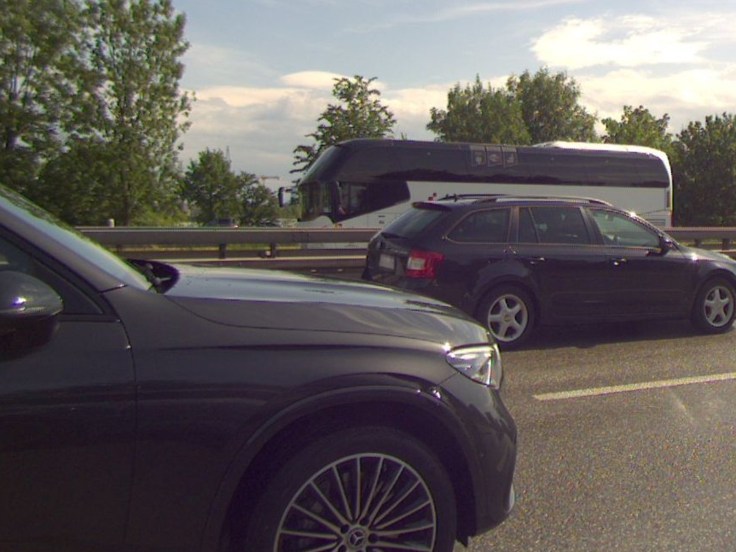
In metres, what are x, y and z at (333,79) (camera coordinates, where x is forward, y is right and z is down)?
(48.24, -1.80, -10.71)

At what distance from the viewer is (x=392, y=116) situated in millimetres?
48059

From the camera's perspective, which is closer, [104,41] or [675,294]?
[675,294]

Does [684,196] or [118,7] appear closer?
[684,196]

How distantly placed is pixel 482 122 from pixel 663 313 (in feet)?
105

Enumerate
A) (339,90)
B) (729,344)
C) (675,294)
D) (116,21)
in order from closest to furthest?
(729,344) → (675,294) → (116,21) → (339,90)

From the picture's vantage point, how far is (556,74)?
44.9 m

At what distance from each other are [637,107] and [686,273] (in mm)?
52405

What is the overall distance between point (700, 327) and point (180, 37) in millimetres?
31909

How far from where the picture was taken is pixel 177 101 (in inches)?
1503

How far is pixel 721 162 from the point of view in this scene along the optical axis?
138ft

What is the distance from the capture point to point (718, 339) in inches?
326

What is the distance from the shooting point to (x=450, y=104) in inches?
1557

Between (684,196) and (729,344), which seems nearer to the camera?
(729,344)

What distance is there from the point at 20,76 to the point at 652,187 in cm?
2508

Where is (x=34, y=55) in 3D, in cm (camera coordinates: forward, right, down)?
(3363, -1205, -795)

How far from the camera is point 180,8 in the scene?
36.0 m

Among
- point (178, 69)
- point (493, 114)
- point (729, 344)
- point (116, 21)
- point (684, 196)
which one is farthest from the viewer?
point (493, 114)

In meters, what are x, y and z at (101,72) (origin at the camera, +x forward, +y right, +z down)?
(37.23, -10.77, -8.25)

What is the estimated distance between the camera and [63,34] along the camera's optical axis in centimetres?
3751

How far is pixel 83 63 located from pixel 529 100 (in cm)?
2114

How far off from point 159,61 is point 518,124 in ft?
54.5

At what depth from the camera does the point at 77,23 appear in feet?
119
